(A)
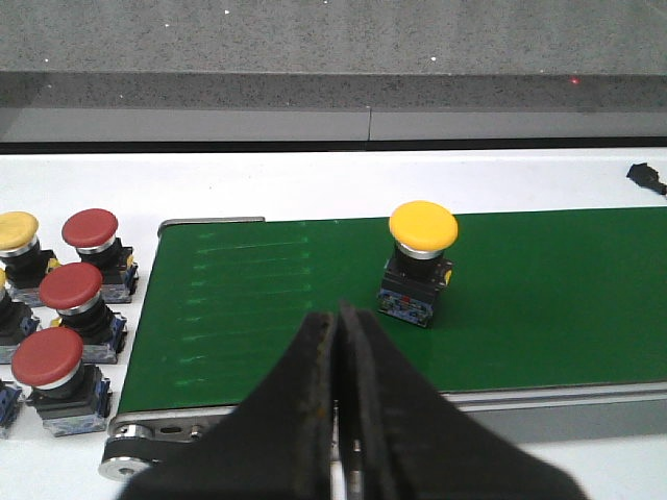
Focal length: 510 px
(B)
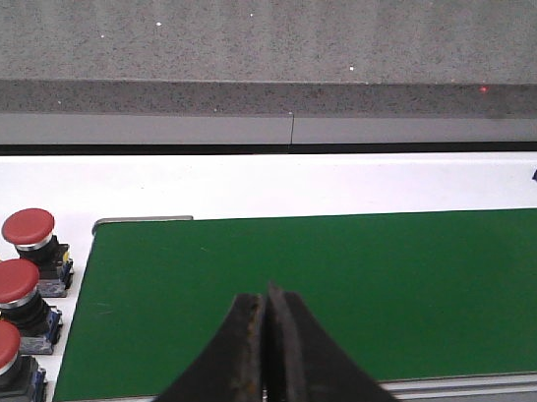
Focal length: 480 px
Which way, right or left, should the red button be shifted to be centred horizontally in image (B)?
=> right
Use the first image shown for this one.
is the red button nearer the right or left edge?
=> left
